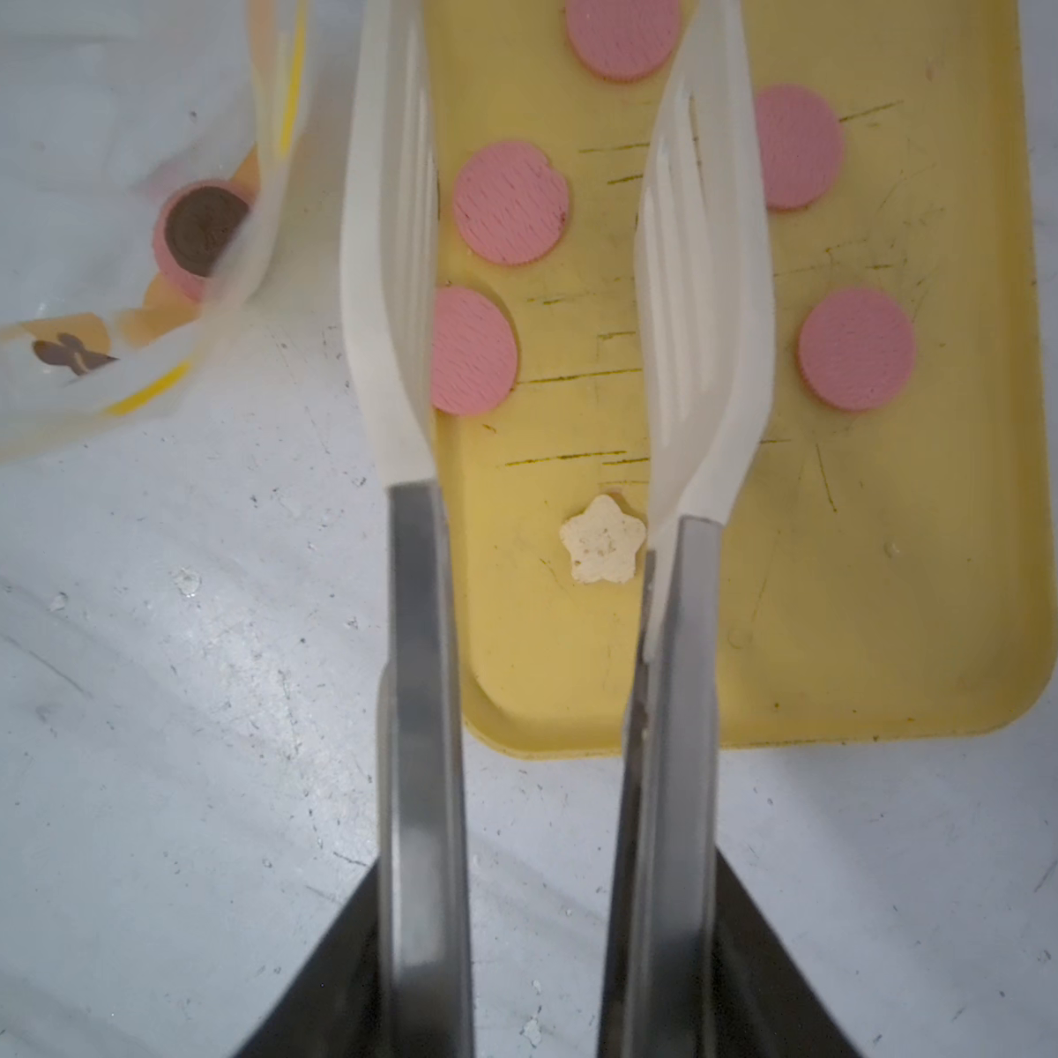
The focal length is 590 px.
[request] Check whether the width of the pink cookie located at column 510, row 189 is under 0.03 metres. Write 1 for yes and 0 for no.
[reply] 0
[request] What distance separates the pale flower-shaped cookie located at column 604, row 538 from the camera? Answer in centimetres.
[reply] Roughly 21.5 centimetres from the viewpoint.
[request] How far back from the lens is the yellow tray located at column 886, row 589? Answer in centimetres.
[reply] That's 22.0 centimetres.
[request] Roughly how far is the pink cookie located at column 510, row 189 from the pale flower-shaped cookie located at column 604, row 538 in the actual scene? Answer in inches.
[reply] 4.9 inches
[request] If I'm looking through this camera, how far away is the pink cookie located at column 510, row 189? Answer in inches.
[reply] Estimated at 8.6 inches.
